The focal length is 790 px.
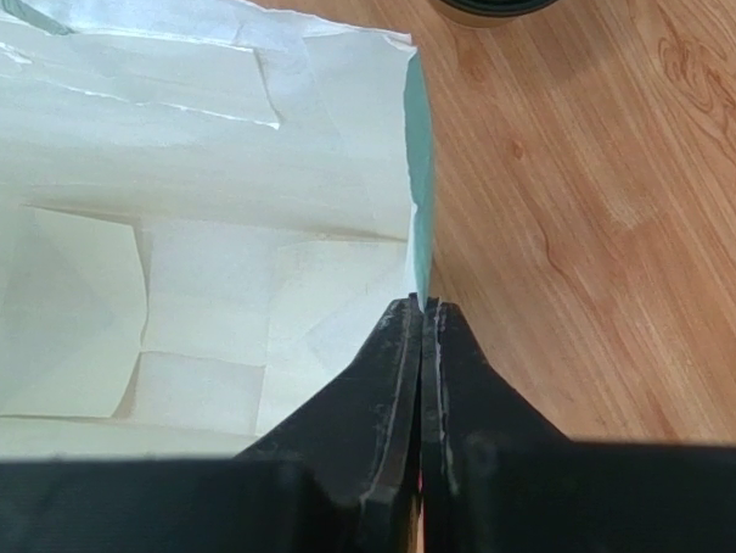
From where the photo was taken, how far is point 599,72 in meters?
0.406

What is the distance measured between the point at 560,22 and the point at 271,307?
21.2 centimetres

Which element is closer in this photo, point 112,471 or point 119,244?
point 112,471

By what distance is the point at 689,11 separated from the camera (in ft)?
1.320

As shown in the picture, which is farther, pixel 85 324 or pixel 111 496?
pixel 85 324

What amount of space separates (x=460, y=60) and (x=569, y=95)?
61mm

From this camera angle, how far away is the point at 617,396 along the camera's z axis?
41.8cm

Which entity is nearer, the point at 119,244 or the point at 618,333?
the point at 119,244

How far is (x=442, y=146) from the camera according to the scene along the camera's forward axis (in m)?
0.411

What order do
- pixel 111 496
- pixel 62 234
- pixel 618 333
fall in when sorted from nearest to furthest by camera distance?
pixel 111 496 → pixel 62 234 → pixel 618 333

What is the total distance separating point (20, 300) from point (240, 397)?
0.117m

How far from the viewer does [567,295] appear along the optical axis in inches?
16.34

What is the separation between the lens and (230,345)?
0.399 metres

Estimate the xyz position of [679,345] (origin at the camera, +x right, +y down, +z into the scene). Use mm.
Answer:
(168, 37, 415)

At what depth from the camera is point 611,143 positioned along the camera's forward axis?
0.409 meters

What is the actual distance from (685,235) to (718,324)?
51mm

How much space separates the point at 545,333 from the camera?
0.417 meters

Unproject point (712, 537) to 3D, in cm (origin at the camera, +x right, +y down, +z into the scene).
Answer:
(1.4, 1.1, 3.2)

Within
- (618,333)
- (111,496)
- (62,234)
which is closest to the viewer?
(111,496)

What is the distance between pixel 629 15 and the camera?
40.3cm

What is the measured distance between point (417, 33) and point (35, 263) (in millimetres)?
224

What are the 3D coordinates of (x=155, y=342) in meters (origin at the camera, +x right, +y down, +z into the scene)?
(-0.105, 0.032, 0.402)

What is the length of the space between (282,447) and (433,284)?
33.6cm
